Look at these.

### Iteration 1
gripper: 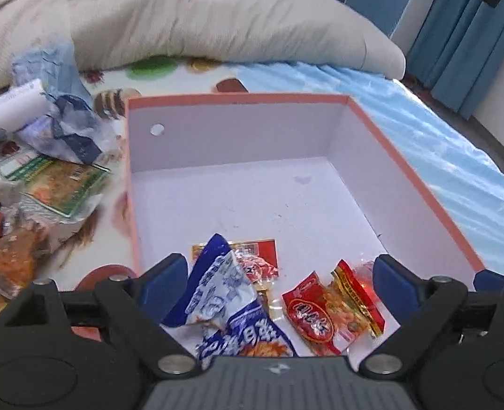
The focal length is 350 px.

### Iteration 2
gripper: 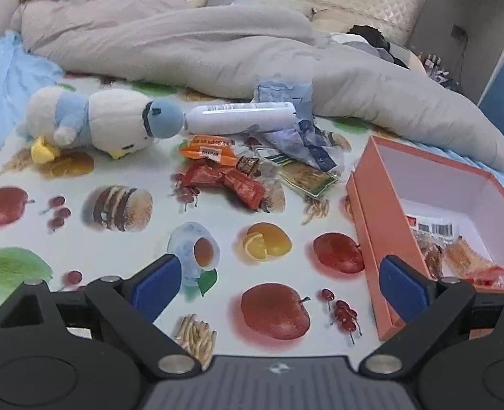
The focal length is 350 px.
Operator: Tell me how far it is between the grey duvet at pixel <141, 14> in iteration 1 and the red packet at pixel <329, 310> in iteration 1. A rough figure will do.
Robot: Measured point to point, the grey duvet at pixel <141, 14> in iteration 1 and the red packet at pixel <329, 310> in iteration 1 are 24 in apart.
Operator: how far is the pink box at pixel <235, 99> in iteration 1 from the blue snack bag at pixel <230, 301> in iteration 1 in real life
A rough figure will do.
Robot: The 3D distance between the blue snack bag at pixel <230, 301> in iteration 1 and the pink box at pixel <235, 99> in iteration 1 comes to 10 in.
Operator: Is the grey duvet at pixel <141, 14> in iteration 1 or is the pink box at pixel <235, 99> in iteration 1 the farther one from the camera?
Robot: Between the grey duvet at pixel <141, 14> in iteration 1 and the pink box at pixel <235, 99> in iteration 1, the more distant from the lens is the grey duvet.
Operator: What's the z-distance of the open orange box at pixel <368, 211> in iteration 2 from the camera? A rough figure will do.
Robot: Along the camera's viewing axis, the open orange box at pixel <368, 211> in iteration 2 is 21 in out.
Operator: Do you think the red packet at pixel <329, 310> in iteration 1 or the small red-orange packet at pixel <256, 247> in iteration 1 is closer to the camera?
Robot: Comparing how far the red packet at pixel <329, 310> in iteration 1 and the small red-orange packet at pixel <256, 247> in iteration 1 are from the camera, the nearer is the red packet.
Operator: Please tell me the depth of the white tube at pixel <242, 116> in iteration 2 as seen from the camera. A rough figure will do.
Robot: The estimated depth of the white tube at pixel <242, 116> in iteration 2 from the camera is 26 in.
